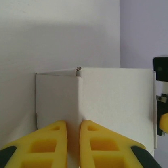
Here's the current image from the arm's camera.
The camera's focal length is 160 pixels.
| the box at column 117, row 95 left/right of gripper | Right |
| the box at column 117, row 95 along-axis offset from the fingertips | 34 mm |
